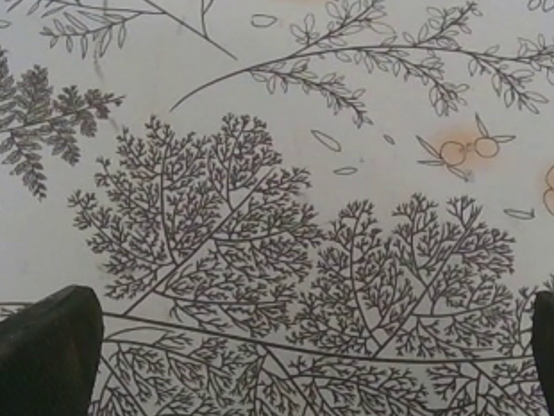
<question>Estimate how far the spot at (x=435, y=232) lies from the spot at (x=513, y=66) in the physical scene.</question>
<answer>5.2 centimetres.</answer>
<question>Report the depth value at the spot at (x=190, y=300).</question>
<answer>17.4 centimetres.</answer>
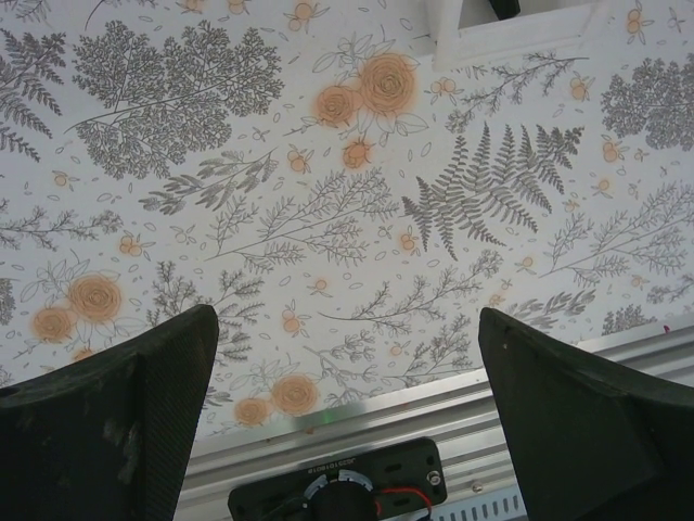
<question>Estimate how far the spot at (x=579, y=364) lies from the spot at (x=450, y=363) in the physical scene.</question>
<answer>30.0 centimetres.</answer>
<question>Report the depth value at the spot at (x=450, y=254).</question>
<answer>35.6 centimetres.</answer>
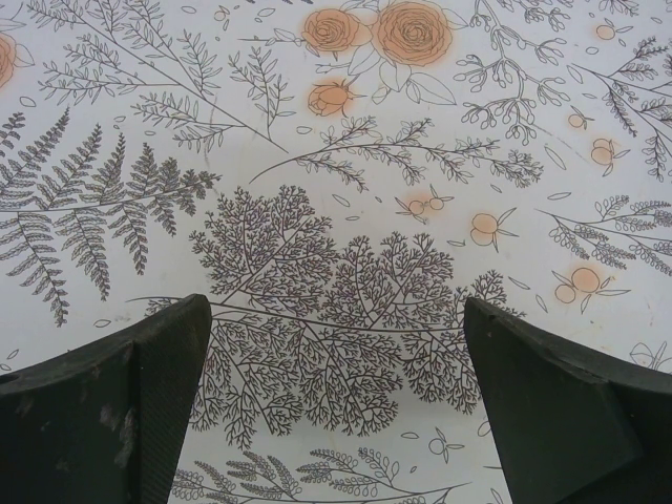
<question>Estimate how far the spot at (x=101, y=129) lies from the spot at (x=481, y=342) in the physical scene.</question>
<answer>18.9 centimetres.</answer>
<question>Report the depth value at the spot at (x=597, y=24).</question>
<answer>20.6 centimetres.</answer>
